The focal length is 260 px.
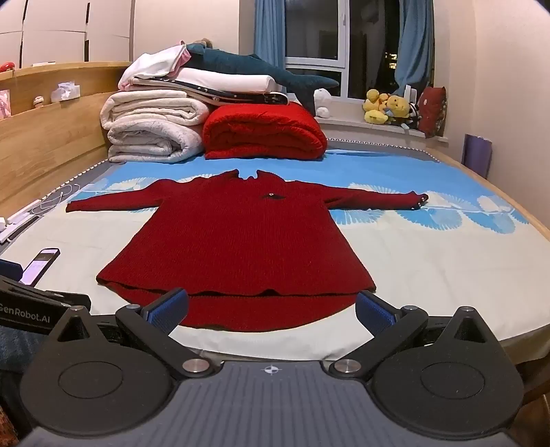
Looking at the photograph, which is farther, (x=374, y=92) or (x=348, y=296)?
(x=374, y=92)

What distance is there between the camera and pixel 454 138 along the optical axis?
1398 millimetres

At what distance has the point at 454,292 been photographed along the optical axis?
410 mm

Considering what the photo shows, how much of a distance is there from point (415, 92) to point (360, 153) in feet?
3.683

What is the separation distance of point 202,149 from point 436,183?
116.1 centimetres

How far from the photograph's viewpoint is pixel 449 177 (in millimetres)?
1066

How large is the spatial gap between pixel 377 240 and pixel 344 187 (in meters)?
0.352

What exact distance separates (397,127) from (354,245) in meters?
1.468

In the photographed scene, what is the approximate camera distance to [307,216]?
0.644 metres

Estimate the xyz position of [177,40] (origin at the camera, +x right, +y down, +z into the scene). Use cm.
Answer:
(-67.1, -135.0, 135.1)

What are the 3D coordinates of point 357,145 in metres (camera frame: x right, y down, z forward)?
(0.526, -0.531, 1.474)

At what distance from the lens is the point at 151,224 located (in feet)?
1.939

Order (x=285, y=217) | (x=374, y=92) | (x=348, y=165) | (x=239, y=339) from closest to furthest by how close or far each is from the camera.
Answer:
(x=239, y=339), (x=285, y=217), (x=348, y=165), (x=374, y=92)

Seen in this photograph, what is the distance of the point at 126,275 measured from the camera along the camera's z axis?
0.426m

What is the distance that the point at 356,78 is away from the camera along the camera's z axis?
84.16 inches

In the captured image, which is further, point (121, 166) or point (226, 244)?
point (121, 166)

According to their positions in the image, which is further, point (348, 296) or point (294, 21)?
point (294, 21)

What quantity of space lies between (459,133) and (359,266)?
1.622 m

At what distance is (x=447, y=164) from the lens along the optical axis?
1.266 meters

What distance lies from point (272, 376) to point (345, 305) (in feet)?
1.225

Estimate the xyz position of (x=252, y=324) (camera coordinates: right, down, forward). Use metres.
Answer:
(-0.030, 0.138, 0.362)

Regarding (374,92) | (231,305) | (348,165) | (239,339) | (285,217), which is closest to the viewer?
(239,339)

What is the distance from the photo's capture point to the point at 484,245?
21.79 inches
